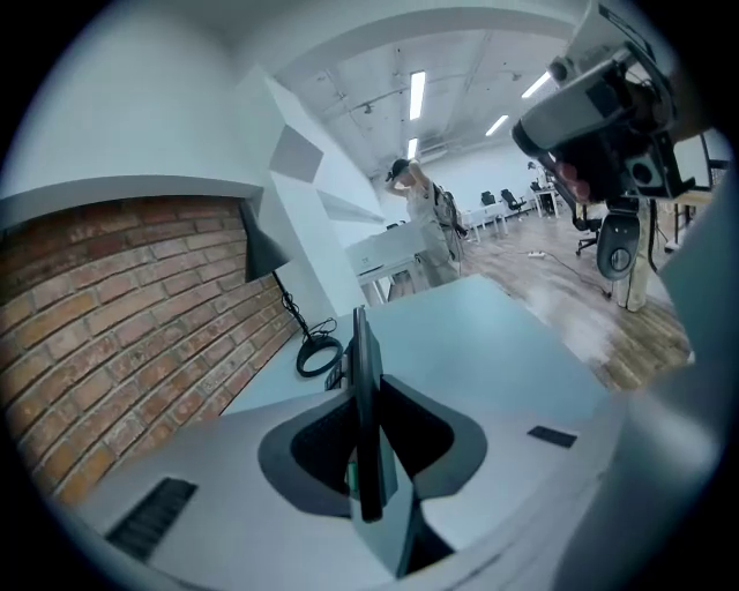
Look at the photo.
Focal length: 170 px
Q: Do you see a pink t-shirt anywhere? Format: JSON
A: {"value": false}
Q: depth of the person at [422, 212]
[meters] Format: JSON
A: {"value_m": 1.43}
